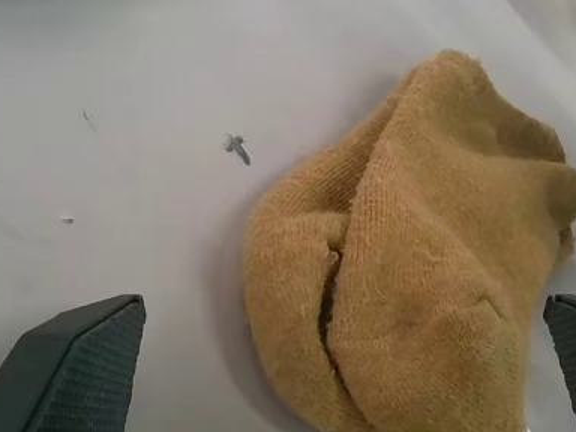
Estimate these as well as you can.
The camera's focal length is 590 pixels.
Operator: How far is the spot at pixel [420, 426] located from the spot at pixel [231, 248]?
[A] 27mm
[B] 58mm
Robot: B
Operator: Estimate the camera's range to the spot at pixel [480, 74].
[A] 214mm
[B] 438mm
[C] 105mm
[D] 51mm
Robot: A
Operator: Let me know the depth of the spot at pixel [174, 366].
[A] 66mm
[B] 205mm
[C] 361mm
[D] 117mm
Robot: D
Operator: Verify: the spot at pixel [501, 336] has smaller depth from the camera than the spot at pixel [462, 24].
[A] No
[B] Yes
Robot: B
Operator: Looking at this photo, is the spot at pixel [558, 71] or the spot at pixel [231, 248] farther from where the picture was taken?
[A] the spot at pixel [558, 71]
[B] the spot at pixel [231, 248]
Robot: A
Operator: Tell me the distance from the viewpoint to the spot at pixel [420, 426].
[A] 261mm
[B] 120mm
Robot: B
